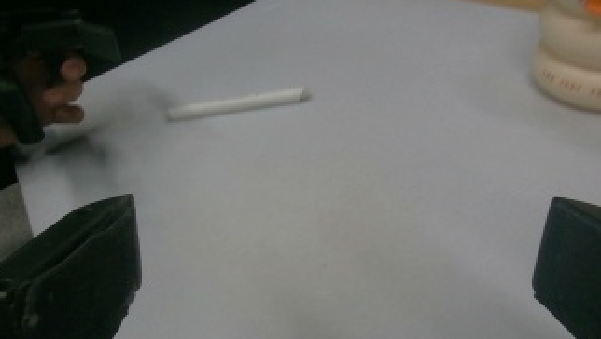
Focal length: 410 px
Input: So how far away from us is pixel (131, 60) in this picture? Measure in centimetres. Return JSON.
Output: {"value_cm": 60.7}
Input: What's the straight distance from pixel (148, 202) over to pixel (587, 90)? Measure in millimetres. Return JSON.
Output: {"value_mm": 333}
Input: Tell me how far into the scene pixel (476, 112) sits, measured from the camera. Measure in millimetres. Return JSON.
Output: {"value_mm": 326}
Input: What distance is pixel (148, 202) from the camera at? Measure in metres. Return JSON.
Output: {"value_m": 0.325}
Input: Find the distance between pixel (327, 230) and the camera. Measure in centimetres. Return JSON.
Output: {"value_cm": 26.8}
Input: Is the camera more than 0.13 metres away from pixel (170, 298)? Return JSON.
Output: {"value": true}
